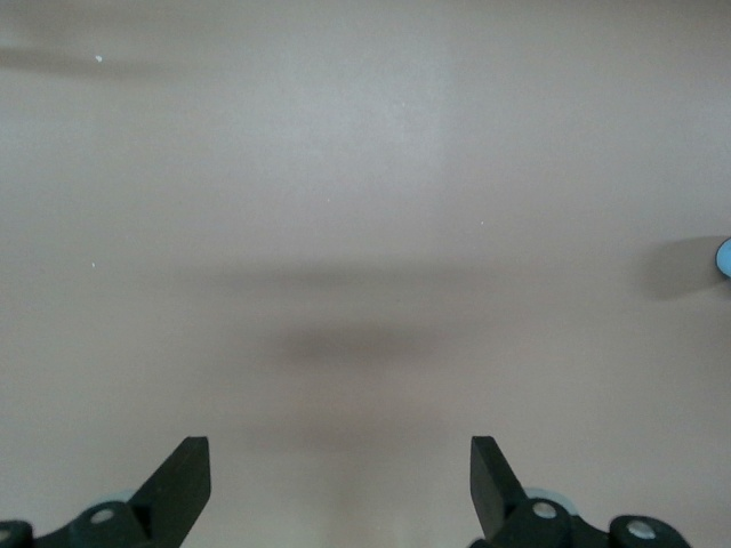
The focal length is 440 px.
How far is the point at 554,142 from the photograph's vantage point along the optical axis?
21.35 inches

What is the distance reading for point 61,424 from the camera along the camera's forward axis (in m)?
0.616

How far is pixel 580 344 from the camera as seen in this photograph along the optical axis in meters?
0.608

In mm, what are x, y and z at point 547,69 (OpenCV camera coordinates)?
(212, -249, 521)

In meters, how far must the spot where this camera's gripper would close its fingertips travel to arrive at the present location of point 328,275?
0.419

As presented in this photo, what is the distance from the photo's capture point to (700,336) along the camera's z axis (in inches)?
24.01

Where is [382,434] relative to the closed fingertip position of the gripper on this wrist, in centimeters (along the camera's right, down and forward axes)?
(2.9, 16.1, 46.9)

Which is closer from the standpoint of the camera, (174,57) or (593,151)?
(174,57)

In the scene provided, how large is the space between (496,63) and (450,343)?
35.4cm

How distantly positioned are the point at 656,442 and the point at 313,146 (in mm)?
644

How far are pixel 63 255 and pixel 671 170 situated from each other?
2.555ft

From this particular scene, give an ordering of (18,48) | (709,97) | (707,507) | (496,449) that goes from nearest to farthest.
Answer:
(496,449), (18,48), (709,97), (707,507)

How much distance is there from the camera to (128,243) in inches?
22.02

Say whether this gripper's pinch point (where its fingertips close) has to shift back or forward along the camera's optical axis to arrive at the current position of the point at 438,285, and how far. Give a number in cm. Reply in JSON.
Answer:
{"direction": "forward", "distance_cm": 41.9}

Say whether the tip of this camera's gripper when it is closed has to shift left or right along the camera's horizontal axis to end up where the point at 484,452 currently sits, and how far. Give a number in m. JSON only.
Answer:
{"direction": "right", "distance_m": 0.045}

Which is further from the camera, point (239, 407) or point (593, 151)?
point (239, 407)

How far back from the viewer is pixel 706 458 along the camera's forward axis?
656 millimetres

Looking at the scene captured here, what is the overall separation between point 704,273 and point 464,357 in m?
0.339

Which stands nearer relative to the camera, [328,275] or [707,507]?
[328,275]

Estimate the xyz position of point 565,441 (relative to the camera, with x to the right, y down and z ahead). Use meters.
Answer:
(0.288, 0.238, 0.643)

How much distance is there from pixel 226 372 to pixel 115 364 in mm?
150

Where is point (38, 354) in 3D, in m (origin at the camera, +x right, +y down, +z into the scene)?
(-0.446, 0.102, 0.591)

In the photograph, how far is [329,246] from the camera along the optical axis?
1.860 feet

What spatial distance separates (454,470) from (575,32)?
59.9 centimetres

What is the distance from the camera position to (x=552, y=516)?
0.100 meters

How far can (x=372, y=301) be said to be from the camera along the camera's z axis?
58.6cm

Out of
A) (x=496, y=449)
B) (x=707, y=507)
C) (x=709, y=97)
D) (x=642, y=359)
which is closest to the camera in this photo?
(x=496, y=449)
